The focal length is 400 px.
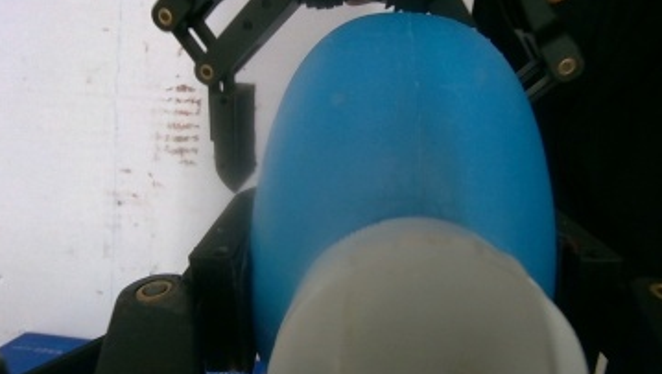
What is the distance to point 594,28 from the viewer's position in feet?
1.234

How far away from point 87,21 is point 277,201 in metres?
0.379

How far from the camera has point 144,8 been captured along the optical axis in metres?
0.352

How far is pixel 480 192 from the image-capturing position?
0.068 meters

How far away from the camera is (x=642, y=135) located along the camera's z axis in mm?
356

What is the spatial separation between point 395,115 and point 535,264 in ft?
0.122

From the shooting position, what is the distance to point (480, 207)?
0.221 feet

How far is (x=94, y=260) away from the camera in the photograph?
39.4 centimetres

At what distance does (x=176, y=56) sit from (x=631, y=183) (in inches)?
16.99

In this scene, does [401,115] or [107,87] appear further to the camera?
[107,87]

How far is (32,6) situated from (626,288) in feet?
1.523

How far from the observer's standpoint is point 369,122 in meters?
0.072

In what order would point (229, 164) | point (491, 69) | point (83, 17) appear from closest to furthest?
point (491, 69), point (229, 164), point (83, 17)

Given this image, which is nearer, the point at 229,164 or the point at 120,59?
the point at 229,164

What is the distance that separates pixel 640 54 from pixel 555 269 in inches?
15.76

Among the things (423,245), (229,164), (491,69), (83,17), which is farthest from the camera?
(83,17)

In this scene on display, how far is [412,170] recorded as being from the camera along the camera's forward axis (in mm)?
69

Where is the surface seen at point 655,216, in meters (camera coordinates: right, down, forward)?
(0.294, 0.027, 0.349)

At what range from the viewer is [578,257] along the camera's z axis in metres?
0.074

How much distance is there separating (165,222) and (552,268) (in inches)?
14.41

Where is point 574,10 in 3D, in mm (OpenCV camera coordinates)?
(239, -174, 382)

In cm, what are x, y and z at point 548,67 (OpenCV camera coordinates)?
(7.5, -4.1, 13.4)
